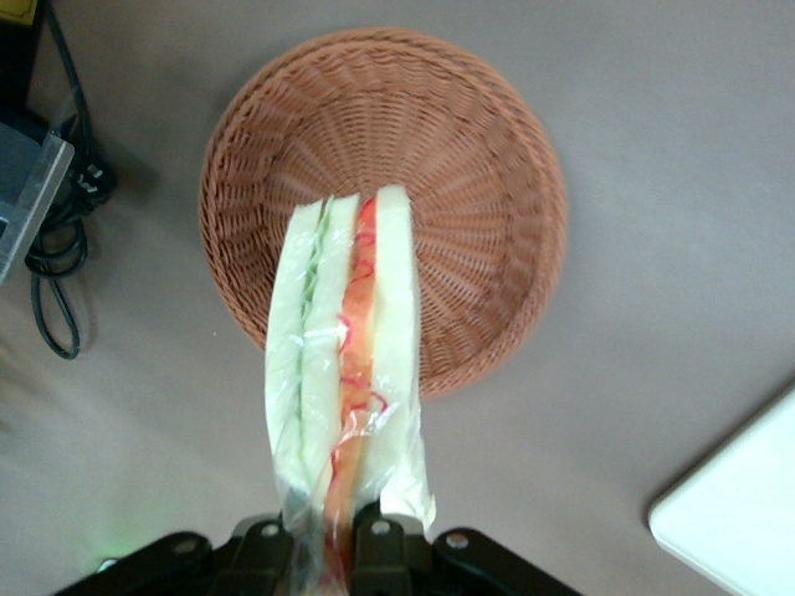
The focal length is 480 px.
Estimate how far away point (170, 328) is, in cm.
49.8
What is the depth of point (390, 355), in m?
0.136
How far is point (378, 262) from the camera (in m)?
0.147
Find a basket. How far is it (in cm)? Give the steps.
Pixel: (360, 111)
Endpoints: (208, 151), (561, 257)
Size in the image = √((561 - 208)² + (257 - 151)²) = 369 px
True size ≈ 28.4 cm
Distance from the camera = focal length × true size / size in the image = 480 × 28.4 / 369 = 36.9 cm
